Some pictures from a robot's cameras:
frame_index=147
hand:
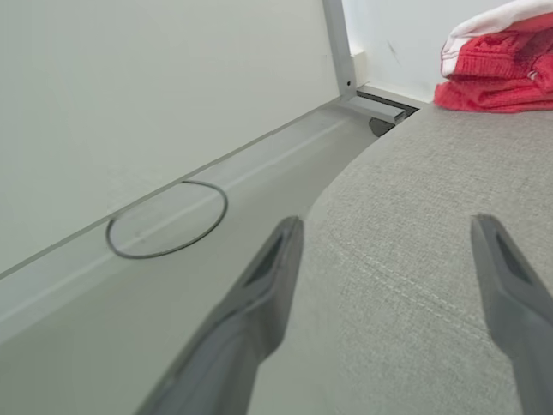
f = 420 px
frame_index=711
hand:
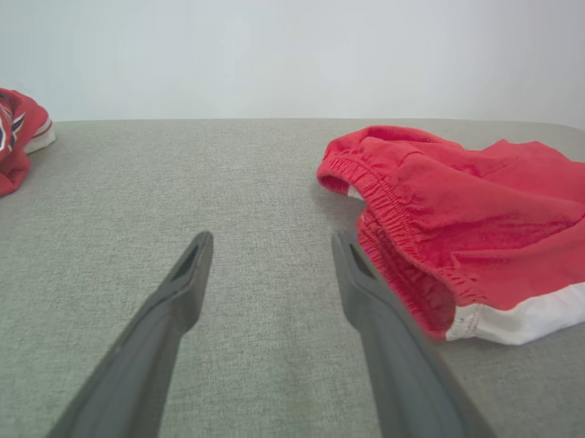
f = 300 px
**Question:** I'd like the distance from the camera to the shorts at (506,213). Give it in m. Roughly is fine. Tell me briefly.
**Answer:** 0.21 meters from the camera.

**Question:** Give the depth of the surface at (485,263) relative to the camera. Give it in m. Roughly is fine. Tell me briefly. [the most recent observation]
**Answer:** Roughly 0.20 meters.

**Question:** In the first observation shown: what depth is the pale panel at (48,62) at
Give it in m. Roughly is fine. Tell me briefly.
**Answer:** I'd say 0.68 meters.

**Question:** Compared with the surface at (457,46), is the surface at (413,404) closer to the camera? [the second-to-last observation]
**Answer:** yes

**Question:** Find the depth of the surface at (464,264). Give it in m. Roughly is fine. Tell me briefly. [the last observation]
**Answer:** Close to 0.20 meters.

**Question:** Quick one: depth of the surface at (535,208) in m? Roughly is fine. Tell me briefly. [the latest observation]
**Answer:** The depth is 0.22 meters.

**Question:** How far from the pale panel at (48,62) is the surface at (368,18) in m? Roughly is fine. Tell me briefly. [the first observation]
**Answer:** I get 0.68 meters.

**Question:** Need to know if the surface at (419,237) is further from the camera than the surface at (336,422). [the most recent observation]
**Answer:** yes

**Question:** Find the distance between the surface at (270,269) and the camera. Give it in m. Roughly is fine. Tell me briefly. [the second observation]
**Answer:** Depth: 0.20 meters.

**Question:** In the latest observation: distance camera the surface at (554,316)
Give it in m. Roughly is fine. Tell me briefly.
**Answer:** 0.19 meters, roughly.

